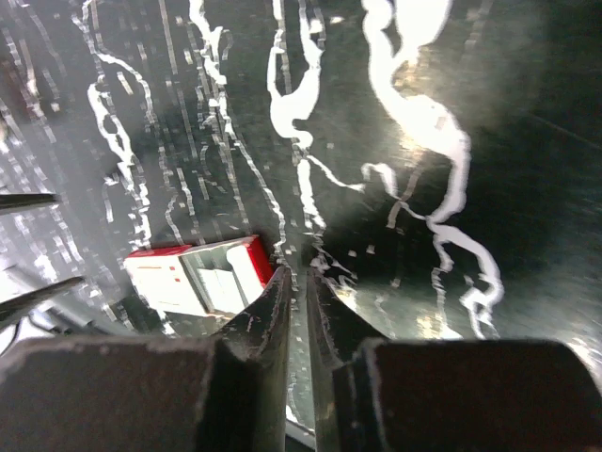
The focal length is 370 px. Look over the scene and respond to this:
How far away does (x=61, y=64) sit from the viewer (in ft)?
0.66

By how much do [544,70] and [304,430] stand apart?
0.21m

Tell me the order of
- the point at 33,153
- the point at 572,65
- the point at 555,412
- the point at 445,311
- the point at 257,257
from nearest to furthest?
1. the point at 555,412
2. the point at 572,65
3. the point at 445,311
4. the point at 257,257
5. the point at 33,153

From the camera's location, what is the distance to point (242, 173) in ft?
0.50

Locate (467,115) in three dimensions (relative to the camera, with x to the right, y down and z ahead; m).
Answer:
(0.041, -0.029, 0.091)

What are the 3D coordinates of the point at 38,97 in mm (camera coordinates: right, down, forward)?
(-175, -87, 240)

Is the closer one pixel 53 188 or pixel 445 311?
pixel 445 311

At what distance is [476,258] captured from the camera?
106 mm

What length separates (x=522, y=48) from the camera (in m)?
0.08

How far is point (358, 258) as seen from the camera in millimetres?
133

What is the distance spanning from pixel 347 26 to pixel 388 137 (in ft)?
0.10

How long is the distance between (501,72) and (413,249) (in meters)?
0.06

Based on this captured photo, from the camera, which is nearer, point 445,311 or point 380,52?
point 380,52

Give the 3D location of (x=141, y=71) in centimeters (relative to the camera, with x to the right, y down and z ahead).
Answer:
(-7.2, -7.0, 16.2)

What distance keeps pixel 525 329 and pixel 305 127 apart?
9.1 centimetres

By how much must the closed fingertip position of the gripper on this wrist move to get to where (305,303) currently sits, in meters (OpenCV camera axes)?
(0.002, 0.013, 0.015)

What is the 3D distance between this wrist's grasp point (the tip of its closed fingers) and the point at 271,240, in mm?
22

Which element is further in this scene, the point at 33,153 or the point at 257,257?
the point at 33,153

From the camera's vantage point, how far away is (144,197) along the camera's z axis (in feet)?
0.69

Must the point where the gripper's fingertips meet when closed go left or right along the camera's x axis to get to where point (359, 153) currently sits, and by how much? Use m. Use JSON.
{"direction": "right", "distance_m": 0.019}

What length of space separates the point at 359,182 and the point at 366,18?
1.82 inches

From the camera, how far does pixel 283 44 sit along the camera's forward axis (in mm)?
114

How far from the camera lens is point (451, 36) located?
0.282 ft

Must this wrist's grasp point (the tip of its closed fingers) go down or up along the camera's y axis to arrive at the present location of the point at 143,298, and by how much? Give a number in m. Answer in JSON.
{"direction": "down", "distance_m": 0.034}

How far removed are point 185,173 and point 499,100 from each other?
136 millimetres

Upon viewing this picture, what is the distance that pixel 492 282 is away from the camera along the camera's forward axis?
10.7 centimetres

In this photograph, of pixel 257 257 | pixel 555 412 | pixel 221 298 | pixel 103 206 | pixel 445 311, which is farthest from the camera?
pixel 103 206
